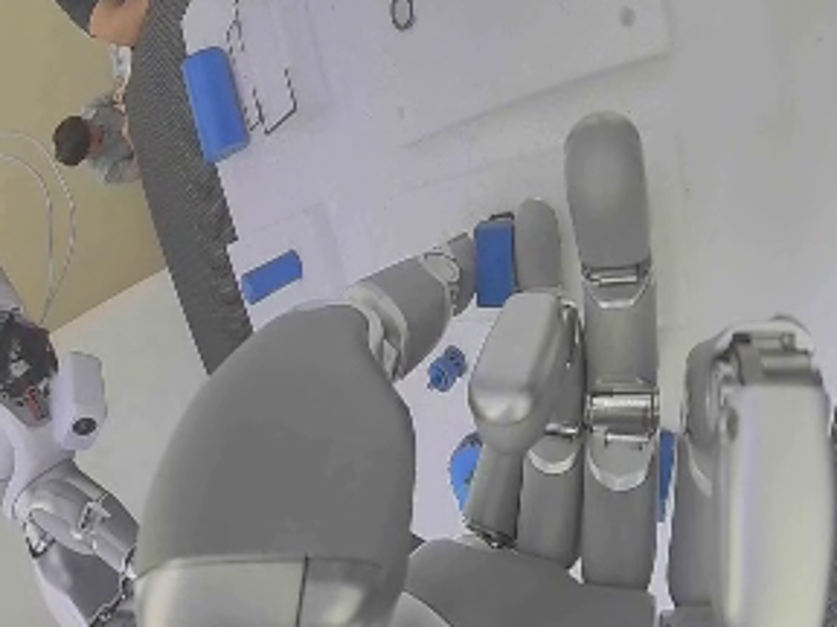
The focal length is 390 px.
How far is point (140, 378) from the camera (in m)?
0.928
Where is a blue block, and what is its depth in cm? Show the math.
Location: (210, 85)
Edges: (201, 50), (227, 154)
Size in the image = sqrt((227 - 201)**2 + (154 - 50)**2) = 107 px
Actual size ~ 6.3 cm
Depth = focal length * actual size / size in the image = 390 * 6.3 / 107 = 23.0 cm
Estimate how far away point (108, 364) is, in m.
0.862
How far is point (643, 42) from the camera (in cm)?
9.2
